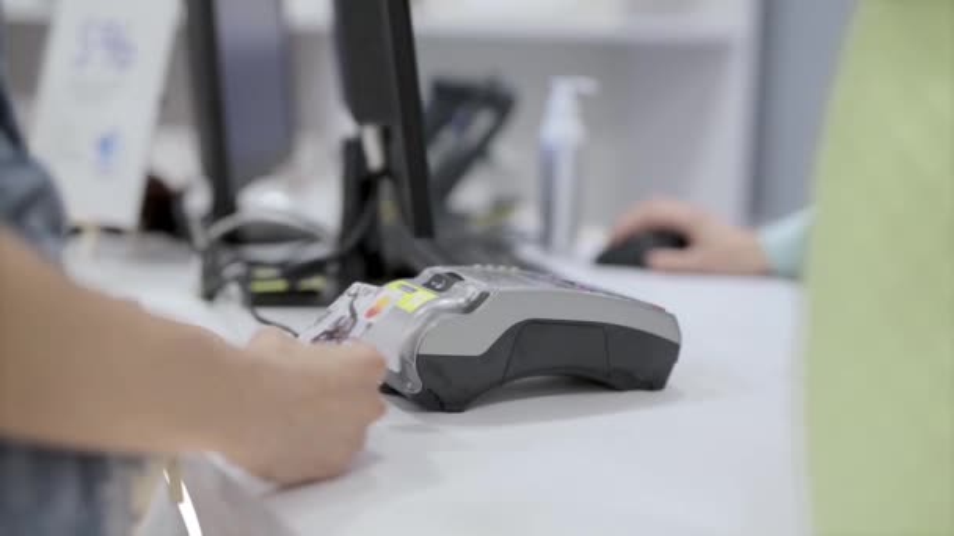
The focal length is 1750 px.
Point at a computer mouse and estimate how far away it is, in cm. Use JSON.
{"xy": [640, 248], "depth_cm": 172.8}
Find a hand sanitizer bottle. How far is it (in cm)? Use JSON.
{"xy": [562, 162], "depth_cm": 184.2}
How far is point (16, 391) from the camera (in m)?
0.922
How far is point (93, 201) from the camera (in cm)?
173.0
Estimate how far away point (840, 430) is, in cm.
94.8
